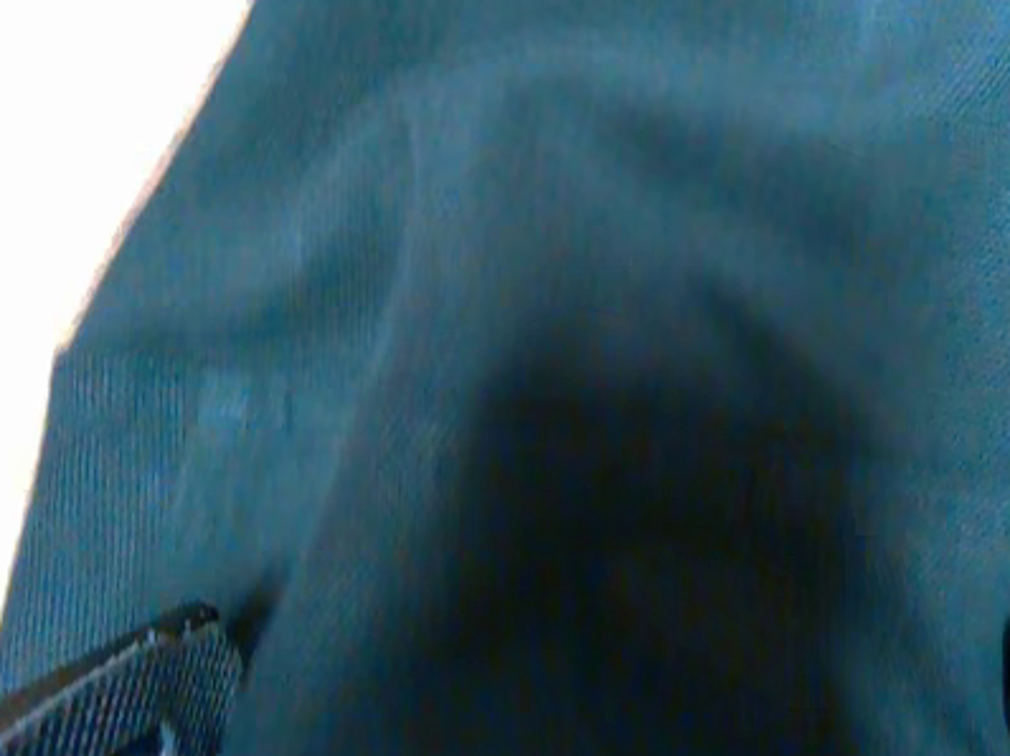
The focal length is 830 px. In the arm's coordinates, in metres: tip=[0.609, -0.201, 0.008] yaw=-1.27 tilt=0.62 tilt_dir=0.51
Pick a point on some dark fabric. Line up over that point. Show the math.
Dark fabric: pixel (765, 293)
Spot straight below the gripper: (627, 638)
Error right in the picture ≈ 0.017 m
Error up in the picture ≈ 0.044 m
Picture right, in the arm's axes = (cos(yaw), sin(yaw)) = (cos(-1.27), sin(-1.27)) = (0.296, -0.955)
Picture up, in the arm's axes = (-sin(yaw), cos(yaw)) = (0.955, 0.296)
Move = error right * picture right + error up * picture up = 0.017 * (0.296, -0.955) + 0.044 * (0.955, 0.296) = (0.047, -0.003) m
Goal = tip + move = (0.609, -0.201) + (0.047, -0.003) = (0.656, -0.204) m
Distance to move = sqrt(0.047^2 + (-0.003)^2) = 0.047 m
Lined up to begin with (within 0.02 m)? 0.047 >= 0.02, so no
